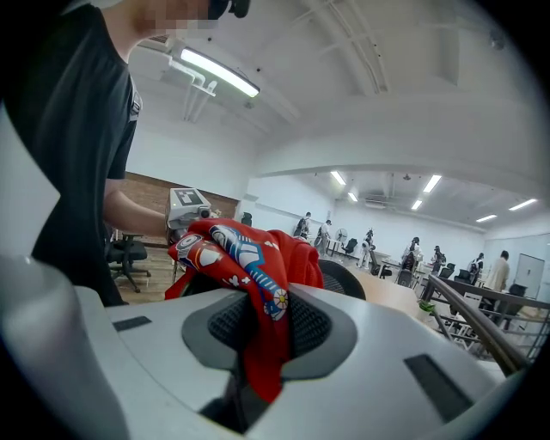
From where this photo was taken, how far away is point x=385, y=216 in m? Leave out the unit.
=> 4.60
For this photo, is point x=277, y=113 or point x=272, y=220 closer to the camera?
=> point x=277, y=113
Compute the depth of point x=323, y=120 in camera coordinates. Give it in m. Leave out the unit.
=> 1.89
